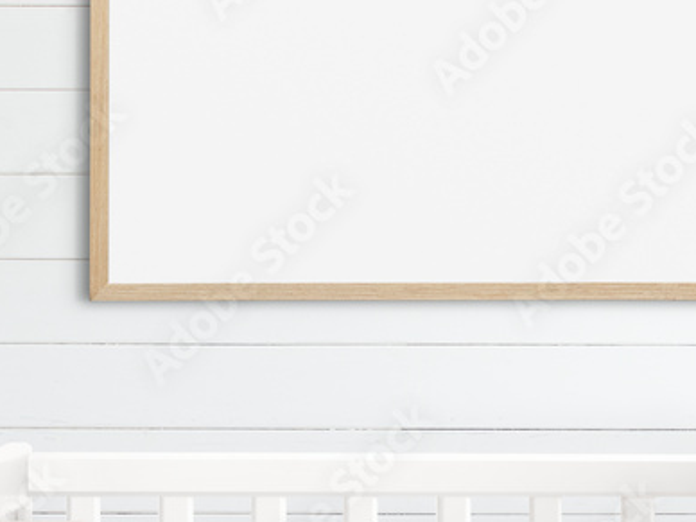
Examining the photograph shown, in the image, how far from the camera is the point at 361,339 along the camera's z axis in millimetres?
1830

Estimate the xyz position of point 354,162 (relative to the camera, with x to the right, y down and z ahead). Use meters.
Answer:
(0.01, -0.14, 1.82)

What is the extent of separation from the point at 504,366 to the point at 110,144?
0.64m

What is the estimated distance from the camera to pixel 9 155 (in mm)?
1842

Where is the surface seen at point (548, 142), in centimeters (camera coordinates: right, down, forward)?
(28, -17, 181)

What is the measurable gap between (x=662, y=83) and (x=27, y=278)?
3.09ft

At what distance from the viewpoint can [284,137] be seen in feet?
5.98

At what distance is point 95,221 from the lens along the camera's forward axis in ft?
5.97

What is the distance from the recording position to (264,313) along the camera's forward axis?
6.02 ft

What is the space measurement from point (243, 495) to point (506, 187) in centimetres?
56

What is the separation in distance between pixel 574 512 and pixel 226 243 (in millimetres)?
624

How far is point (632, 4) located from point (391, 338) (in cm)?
58

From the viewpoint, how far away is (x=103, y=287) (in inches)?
71.8

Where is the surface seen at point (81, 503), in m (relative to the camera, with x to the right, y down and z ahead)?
(-0.35, 0.32, 1.70)

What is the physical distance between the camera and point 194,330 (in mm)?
1841

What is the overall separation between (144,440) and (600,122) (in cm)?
79

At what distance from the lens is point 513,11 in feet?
5.92

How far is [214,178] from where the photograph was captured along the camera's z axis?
183 cm
